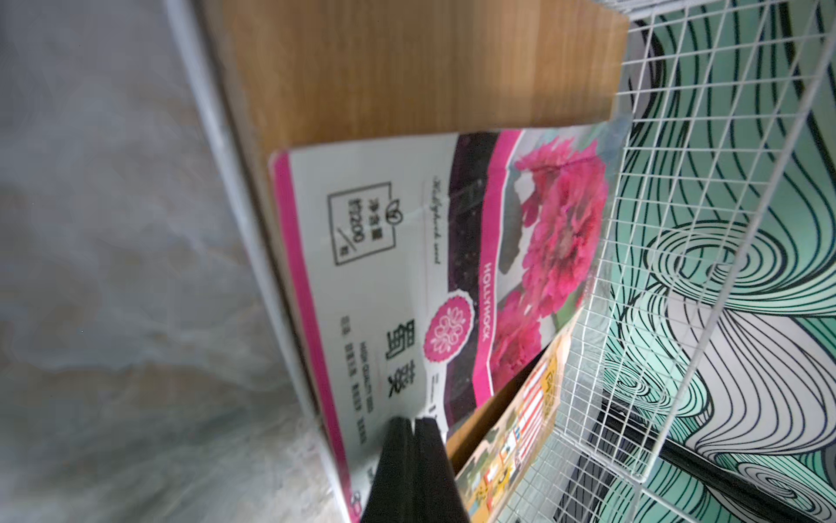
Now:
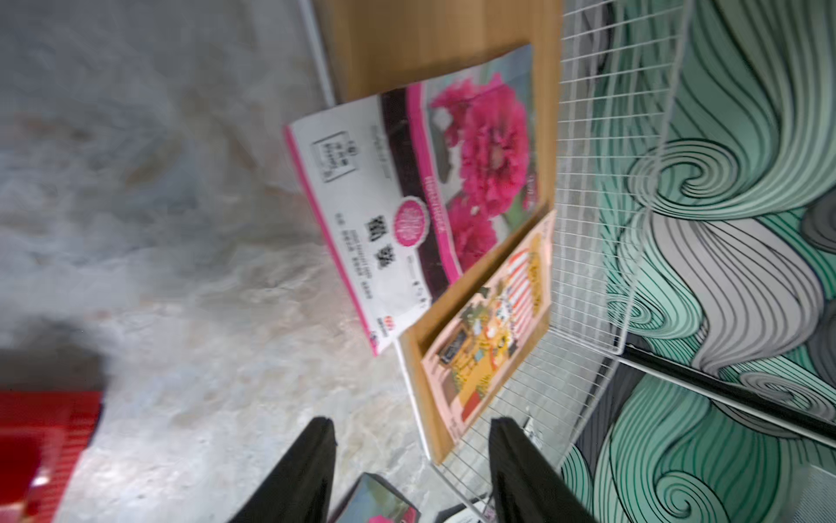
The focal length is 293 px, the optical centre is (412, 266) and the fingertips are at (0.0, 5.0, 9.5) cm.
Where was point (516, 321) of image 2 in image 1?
[522, 444]
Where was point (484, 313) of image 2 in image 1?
[487, 460]
